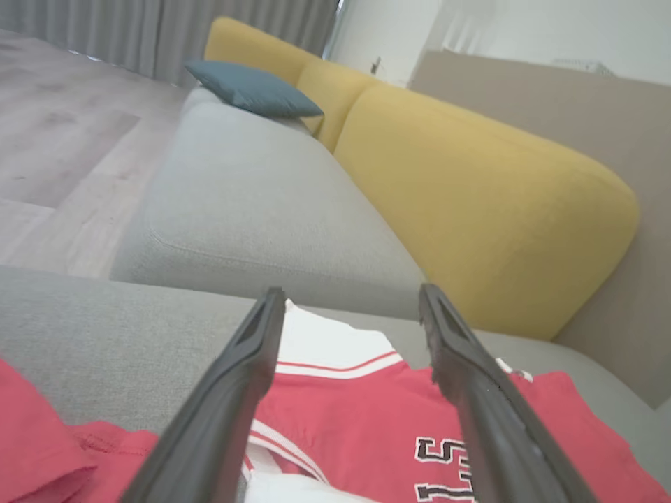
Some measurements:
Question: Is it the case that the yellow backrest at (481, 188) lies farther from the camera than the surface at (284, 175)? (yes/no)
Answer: no

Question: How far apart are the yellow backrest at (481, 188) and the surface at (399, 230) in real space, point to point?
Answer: 27.6 centimeters or so.

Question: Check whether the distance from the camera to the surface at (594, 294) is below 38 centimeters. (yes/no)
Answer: no

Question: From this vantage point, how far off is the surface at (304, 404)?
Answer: About 27.2 centimeters from the camera.

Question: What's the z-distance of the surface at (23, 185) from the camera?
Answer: It's about 104.0 centimeters away.

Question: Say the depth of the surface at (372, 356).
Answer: Looks like 35.1 centimeters.

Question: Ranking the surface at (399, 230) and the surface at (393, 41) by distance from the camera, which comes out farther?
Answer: That's the surface at (393, 41).

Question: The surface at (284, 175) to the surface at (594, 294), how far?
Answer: roughly 76.5 centimeters

